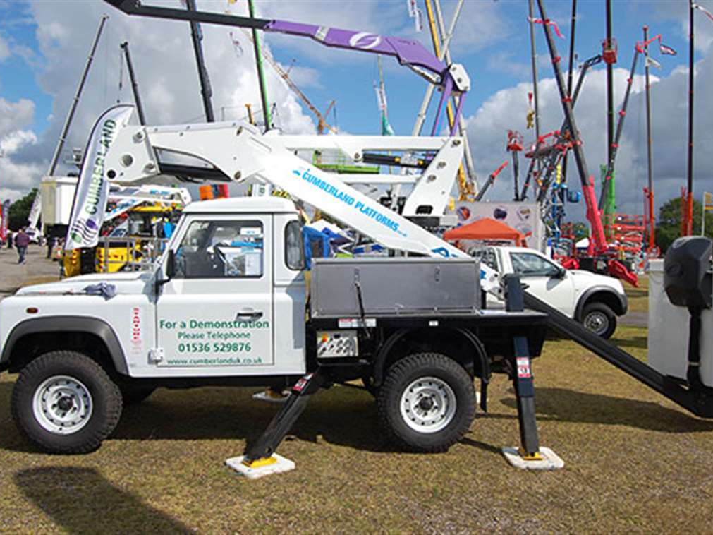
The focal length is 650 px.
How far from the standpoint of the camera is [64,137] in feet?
155

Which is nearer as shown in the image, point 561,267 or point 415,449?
point 415,449

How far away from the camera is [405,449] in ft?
19.4

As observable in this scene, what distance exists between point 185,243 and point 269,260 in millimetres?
761

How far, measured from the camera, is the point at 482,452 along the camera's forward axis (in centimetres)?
601

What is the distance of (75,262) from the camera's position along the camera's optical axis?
1585 centimetres

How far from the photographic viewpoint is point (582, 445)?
6.25 meters

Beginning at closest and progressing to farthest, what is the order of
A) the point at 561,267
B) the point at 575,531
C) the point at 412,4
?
1. the point at 575,531
2. the point at 561,267
3. the point at 412,4

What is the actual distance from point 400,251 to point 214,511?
124 inches

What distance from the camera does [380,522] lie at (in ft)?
14.9

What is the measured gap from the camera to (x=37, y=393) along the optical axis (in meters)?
5.78

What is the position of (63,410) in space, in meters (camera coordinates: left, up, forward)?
(2.59, -1.26, 5.87)

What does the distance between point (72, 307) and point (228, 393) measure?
2.89 meters

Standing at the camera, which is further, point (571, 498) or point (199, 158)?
point (199, 158)

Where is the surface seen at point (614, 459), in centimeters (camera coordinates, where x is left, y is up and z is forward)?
(-233, -173, 585)

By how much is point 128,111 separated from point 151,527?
16.0 ft

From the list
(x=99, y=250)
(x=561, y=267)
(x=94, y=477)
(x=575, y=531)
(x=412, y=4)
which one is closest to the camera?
(x=575, y=531)

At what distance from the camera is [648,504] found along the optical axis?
4.85 metres

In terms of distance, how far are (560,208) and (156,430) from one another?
36.3 meters

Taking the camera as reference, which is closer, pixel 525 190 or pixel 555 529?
pixel 555 529

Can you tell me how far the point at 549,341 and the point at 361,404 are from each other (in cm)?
590

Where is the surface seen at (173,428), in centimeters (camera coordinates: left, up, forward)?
(186, -164, 673)

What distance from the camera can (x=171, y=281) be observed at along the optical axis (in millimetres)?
5858
